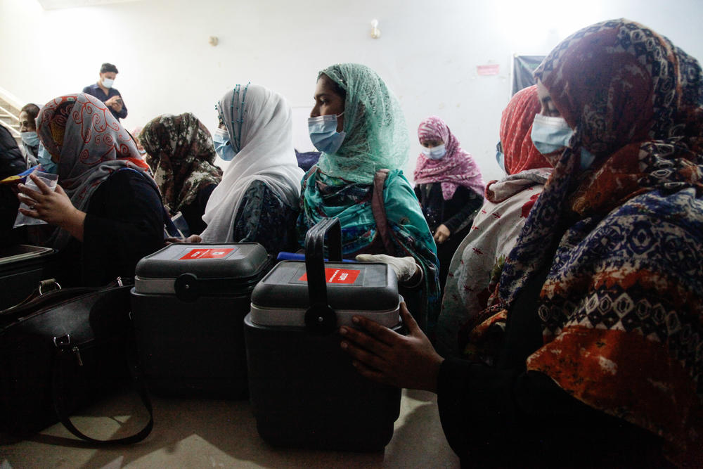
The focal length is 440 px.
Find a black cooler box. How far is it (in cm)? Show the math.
Position in the image: (314, 354)
Endpoints: (318, 446), (325, 219)
Span in pixels = √((325 - 318)² + (446 - 219)²) = 227 px
Real span ≈ 35.6 cm
Distance from the camera = focal length · real span / span in pixels = 440 · 35.6 / 227 = 69.0 cm
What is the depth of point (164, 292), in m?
0.800
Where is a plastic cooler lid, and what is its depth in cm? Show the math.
Position in the image: (339, 286)
Endpoints: (254, 287), (396, 286)
Span in pixels = √((396 - 254)² + (287 - 286)²) = 142 px
Real span ≈ 22.0 cm
Distance from the camera = focal length · real span / span in pixels = 440 · 22.0 / 142 = 68.2 cm
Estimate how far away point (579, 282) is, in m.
0.647
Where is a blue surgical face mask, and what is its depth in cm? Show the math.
Position in the image: (556, 138)
Endpoints: (533, 121), (592, 163)
Span in pixels = √((592 - 533)² + (163 - 121)²) = 72 px
Real span ≈ 13.3 cm
Distance from the camera = focal length · real span / span in pixels = 440 · 13.3 / 72 = 81.3 cm
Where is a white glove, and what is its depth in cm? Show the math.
Position in the image: (394, 263)
Endpoints: (357, 255), (416, 271)
Span in pixels = √((416 - 357)² + (271 - 255)²) = 61 px
Real span ≈ 14.5 cm
Distance from the camera = focal length · real span / span in pixels = 440 · 14.5 / 61 = 104.6 cm
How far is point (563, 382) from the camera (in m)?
0.606
